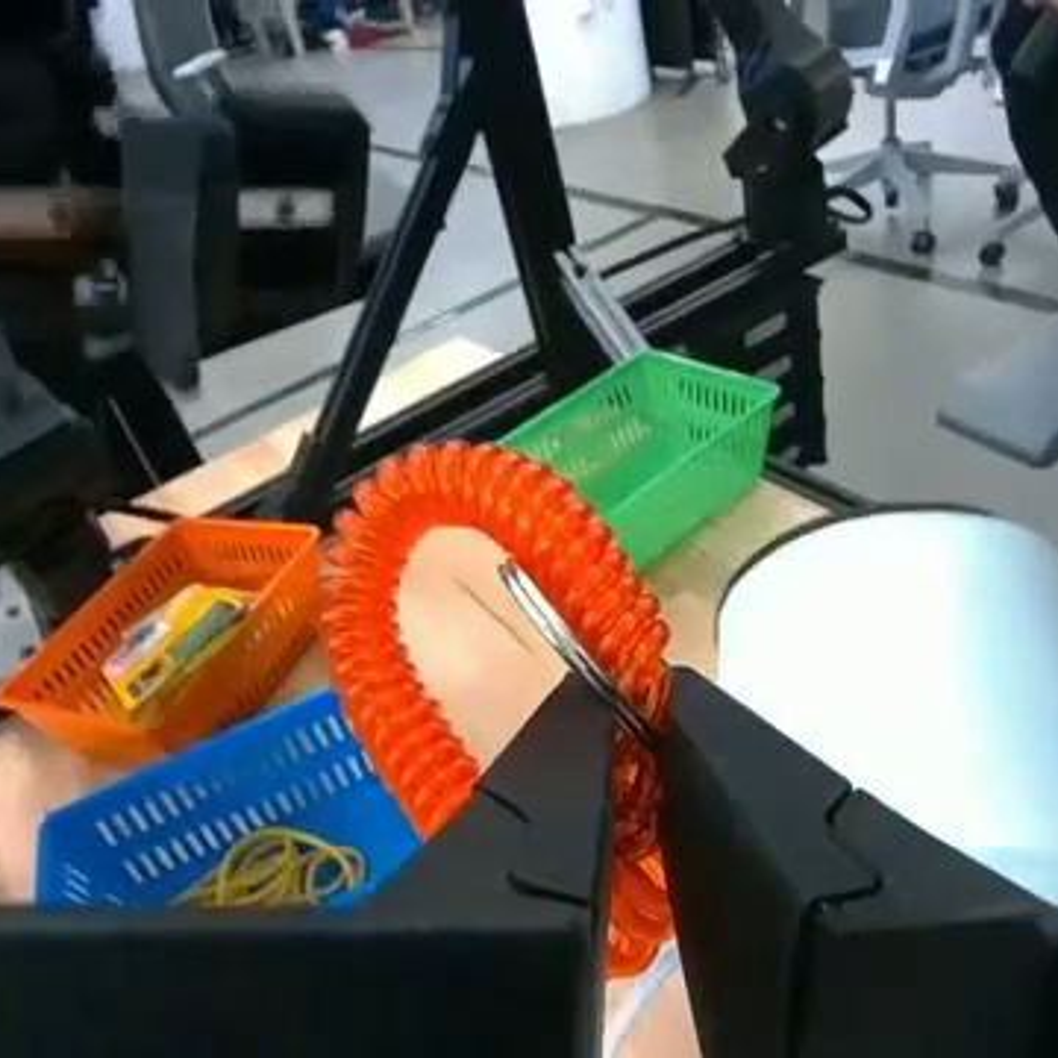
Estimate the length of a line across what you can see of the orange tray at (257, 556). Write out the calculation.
Real size ≈ 15.9 cm
Edges: (78, 749), (300, 526)
Size in the image = √((300 - 78)² + (749 - 526)²) = 315 px
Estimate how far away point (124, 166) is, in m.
0.23
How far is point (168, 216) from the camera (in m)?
0.22
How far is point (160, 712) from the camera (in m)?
0.45
